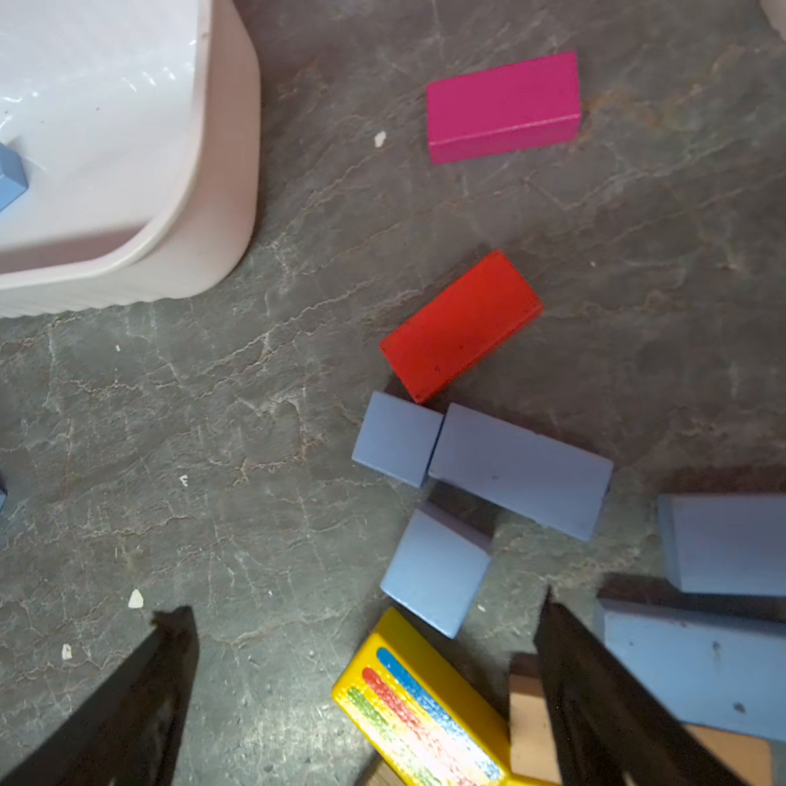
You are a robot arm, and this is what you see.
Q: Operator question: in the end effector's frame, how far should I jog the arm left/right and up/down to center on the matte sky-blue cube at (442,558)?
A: Move 1.1 inches to the right and 1.2 inches down.
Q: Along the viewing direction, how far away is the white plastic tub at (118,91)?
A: Approximately 10.2 inches.
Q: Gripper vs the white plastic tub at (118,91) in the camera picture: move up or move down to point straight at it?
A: Should be up.
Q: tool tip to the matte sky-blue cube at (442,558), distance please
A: 2.5 inches in a straight line.
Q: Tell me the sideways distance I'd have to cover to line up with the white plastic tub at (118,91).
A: 5.7 inches to the left, more or less.
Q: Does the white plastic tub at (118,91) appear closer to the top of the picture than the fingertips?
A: Yes.
